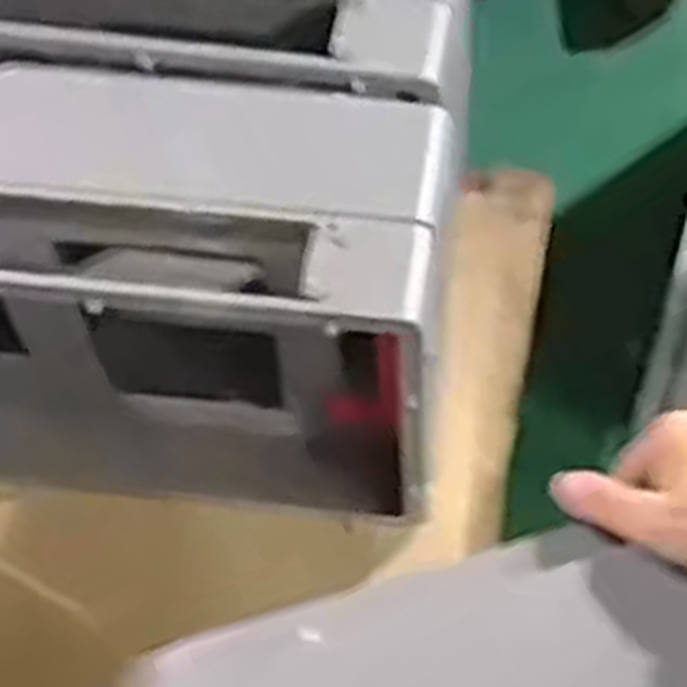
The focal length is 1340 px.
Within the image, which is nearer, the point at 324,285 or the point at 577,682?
the point at 577,682

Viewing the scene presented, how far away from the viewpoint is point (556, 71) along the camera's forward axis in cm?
174.6

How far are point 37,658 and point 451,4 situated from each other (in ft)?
2.190

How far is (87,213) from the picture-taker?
3.546ft

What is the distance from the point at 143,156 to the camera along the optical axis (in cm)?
114.4

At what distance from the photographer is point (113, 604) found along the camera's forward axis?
47.61 inches

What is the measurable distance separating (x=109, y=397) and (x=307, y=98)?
0.361m

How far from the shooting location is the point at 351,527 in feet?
4.144

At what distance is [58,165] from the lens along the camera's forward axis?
3.752ft

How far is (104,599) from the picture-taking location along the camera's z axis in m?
1.214

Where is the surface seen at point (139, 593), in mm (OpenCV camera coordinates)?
(-186, 229, 1210)

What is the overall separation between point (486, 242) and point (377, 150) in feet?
1.087

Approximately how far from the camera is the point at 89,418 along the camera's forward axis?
1.291 m

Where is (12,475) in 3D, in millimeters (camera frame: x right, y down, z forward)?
(-318, 127, 1286)

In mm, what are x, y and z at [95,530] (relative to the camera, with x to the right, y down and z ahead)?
(-234, 177, 1254)

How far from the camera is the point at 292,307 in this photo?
0.982m

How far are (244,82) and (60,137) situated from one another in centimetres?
16.2

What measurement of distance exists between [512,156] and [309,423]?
0.645 meters

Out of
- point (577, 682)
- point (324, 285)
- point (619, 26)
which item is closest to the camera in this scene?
point (577, 682)

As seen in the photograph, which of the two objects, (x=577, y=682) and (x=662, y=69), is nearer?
(x=577, y=682)

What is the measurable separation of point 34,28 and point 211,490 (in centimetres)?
46.6

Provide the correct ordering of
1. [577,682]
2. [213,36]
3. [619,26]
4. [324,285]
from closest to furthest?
[577,682]
[324,285]
[213,36]
[619,26]
